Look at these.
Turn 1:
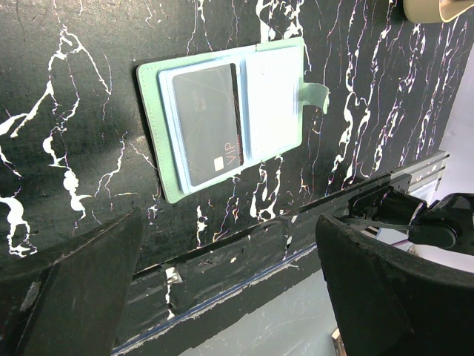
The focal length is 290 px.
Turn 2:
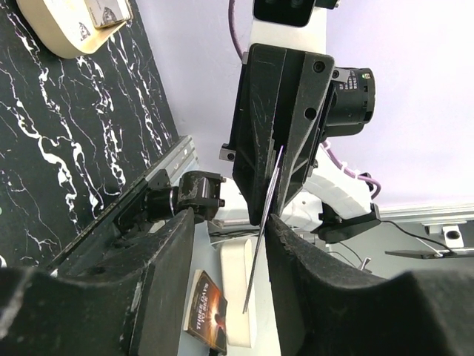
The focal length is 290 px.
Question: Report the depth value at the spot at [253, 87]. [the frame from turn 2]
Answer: 7.7 in

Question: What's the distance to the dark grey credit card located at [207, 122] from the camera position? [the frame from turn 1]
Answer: 8.6 in

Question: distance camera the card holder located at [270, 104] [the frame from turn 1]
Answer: 10.0 in

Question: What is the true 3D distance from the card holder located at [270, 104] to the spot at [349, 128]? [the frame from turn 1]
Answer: 6.3 in

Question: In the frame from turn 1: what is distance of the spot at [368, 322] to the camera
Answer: 3.6 in

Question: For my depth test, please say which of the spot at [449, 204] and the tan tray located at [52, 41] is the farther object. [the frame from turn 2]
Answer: the spot at [449, 204]

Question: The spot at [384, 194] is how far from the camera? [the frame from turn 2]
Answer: 29.5 in

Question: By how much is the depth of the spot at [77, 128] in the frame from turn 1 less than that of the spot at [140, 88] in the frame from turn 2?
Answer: 16.1 in

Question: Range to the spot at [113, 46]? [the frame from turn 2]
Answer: 20.2 in

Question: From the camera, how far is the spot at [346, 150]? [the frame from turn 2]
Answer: 28.1 in

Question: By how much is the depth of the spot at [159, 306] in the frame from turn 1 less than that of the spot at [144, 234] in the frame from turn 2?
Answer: 9.7 in

